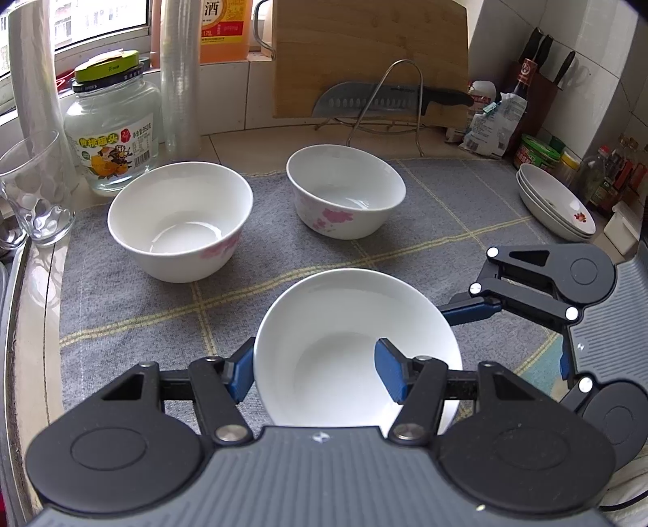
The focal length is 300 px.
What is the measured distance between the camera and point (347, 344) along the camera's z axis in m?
0.173

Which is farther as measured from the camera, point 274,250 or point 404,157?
point 404,157

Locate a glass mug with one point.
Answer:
[36, 190]

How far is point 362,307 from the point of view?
0.585 feet

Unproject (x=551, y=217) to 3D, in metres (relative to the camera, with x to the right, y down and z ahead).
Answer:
(0.351, -0.083, 0.356)

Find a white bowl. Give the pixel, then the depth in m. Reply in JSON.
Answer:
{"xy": [344, 348], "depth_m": 0.172}

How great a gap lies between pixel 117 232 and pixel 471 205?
40.8 centimetres

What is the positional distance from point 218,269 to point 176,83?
0.225 meters

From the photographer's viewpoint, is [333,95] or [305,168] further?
[333,95]

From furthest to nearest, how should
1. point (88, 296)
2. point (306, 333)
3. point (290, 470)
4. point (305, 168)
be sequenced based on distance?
1. point (305, 168)
2. point (88, 296)
3. point (306, 333)
4. point (290, 470)

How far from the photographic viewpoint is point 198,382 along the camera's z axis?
0.275 ft

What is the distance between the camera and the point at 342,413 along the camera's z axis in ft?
0.483

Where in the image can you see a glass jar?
(113, 129)

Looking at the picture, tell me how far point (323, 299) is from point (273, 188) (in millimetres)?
175

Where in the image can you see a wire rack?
[375, 92]

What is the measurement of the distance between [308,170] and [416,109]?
236 millimetres

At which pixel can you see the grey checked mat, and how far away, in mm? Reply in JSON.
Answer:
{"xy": [134, 307], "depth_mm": 192}

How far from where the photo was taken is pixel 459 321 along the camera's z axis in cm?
16.9

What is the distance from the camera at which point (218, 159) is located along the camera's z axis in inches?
13.43

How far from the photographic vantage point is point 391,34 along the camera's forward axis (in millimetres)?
318

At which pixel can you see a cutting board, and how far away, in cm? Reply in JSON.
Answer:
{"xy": [368, 56], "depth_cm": 32.2}

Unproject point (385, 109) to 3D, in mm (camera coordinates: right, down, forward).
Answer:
(90, -225, 368)

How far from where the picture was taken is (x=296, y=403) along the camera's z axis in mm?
136
